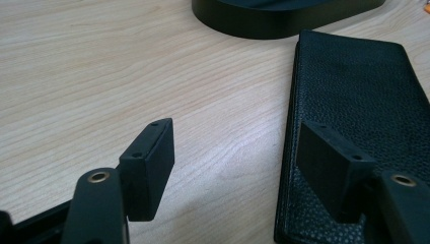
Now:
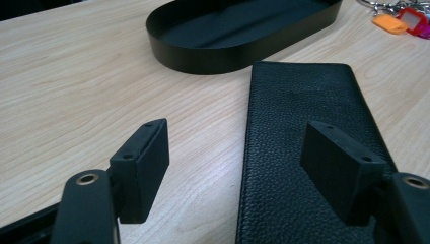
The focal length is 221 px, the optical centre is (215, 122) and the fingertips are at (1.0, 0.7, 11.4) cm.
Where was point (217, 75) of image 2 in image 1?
[259, 40]
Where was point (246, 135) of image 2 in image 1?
[294, 98]
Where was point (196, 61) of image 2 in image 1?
[240, 22]
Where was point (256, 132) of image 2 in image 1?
[304, 95]
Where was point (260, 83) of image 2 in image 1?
[308, 51]
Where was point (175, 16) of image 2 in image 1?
out of view
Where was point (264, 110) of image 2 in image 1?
[312, 76]
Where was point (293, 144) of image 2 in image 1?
[343, 111]
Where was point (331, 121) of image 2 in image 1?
[382, 95]
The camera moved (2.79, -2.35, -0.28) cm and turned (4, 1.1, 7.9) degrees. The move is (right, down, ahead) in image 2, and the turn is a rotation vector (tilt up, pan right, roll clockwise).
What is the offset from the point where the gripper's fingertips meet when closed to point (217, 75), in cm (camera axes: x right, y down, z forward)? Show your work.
In image 1: (259, 40)
Lens distortion: small
With the camera's turn undone = (259, 40) rotated by (-4, -1.1, -7.9) degrees = (243, 53)
Disparity in x = 243 - 217 = 26 px
Pixels from centre = 243 - 215 = 28 px
Depth = (focal length * move right - pixels from centre * move ahead) / disparity = (221 * 2.79 - 28 * (-0.28)) / 26 = (616.59 - (-7.84)) / 26 = 624.43 / 26 = 24.0 cm
Right of the camera = (x - centre x) * depth / focal length = (217 - 215) * 24.0 / 221 = 0.2 cm
Down from the camera = (y - centre y) * depth / focal length = (75 - 122) * 24.0 / 221 = -5.1 cm
From the fingertips = (right, down, depth) - fingertips = (0.2, -5.1, 24.0) - (1.0, 0.7, 11.4) = (-0.8, -5.8, 12.6) cm
Would the fingertips close on that exact spot? no
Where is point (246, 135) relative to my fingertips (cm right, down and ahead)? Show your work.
In image 1: (294, 98)
Lens distortion: small
With the camera's turn undone = (294, 98) rotated by (-4, -1.1, -7.9) degrees = (286, 103)
Disparity in x = 286 - 246 = 40 px
Pixels from centre = 286 - 215 = 71 px
Depth = (focal length * move right - pixels from centre * move ahead) / disparity = (221 * 2.79 - 71 * (-0.28)) / 40 = (616.59 - (-19.88)) / 40 = 636.47 / 40 = 15.9 cm
Right of the camera = (x - centre x) * depth / focal length = (246 - 215) * 15.9 / 221 = 2.2 cm
Down from the camera = (y - centre y) * depth / focal length = (135 - 122) * 15.9 / 221 = 0.9 cm
From the fingertips = (right, down, depth) - fingertips = (2.2, 0.9, 15.9) - (1.0, 0.7, 11.4) = (1.2, 0.2, 4.5) cm
Would the fingertips close on that exact spot? no
